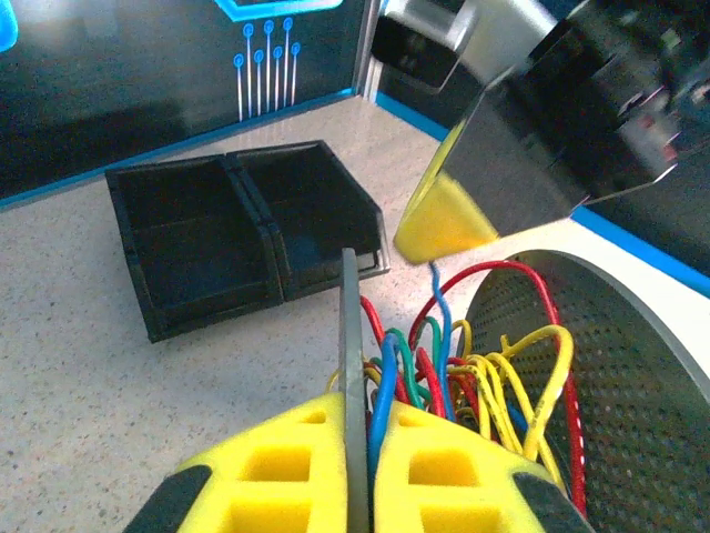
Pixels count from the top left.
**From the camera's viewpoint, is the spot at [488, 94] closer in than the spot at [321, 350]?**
yes

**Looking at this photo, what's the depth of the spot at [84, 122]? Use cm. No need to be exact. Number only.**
52

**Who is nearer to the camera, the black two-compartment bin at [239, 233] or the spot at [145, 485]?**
spot at [145, 485]

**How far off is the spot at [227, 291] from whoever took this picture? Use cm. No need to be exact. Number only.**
38

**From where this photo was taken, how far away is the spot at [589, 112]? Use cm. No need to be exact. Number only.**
16

